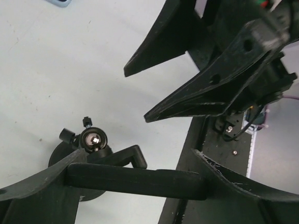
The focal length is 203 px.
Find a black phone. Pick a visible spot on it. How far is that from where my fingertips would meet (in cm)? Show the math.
Where the fingertips would meet: at (137, 150), depth ≈ 14.9 cm
Black phone: at (133, 181), depth ≈ 10.2 cm
Forward = object depth - fingertip depth = 10.2 - 14.9 = -4.7 cm
Right of the fingertips ≈ -0.2 cm
Down from the fingertips ≈ 1.0 cm
Total distance = √(forward² + right² + down²) = √((-4.7)² + (-0.2)² + 1.0²) = 4.8 cm
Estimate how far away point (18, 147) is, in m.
0.330
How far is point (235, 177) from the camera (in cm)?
9.2
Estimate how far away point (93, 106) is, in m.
0.394
